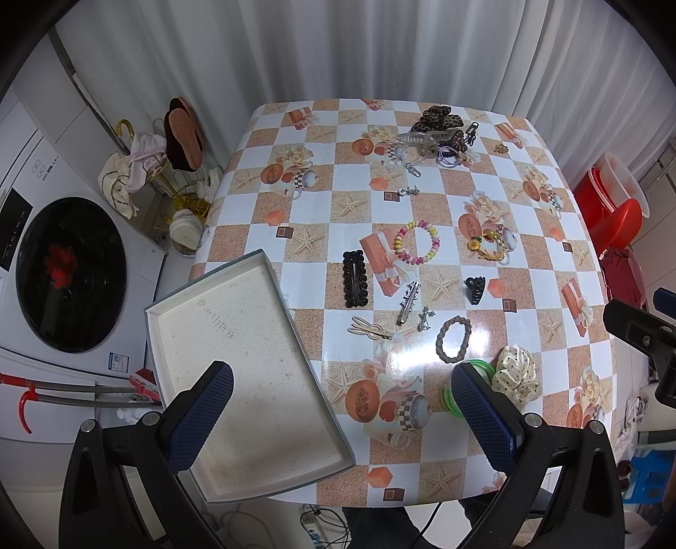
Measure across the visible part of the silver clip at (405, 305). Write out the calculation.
Physical span ≈ 6.6 cm
Edges: (398, 326), (416, 280)
Apparent span = √((416 - 398)² + (326 - 280)²) = 49 px
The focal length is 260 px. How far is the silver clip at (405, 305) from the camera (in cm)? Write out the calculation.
Depth = focal length × physical span / apparent span = 260 × 6.6 / 49 = 35.0 cm
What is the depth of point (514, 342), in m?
0.300
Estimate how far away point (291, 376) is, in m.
0.301
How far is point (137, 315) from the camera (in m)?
0.807
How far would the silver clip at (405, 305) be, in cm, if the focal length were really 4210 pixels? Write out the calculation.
Depth = focal length × physical span / apparent span = 4210 × 6.6 / 49 = 567.1 cm
